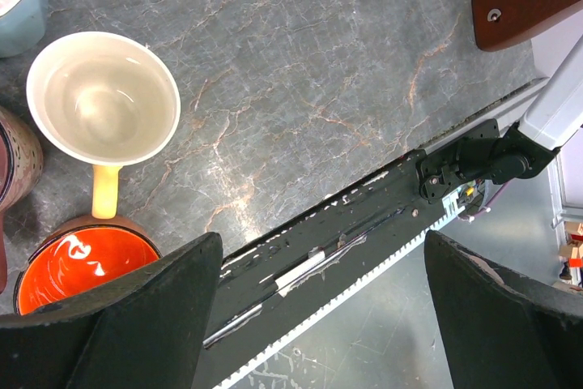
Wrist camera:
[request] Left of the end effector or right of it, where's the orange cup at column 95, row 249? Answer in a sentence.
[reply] The orange cup at column 95, row 249 is positioned to the gripper's left.
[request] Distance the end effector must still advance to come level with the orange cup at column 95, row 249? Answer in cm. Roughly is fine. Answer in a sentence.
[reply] The gripper's remaining advance to be level with the orange cup at column 95, row 249 is 4 cm.
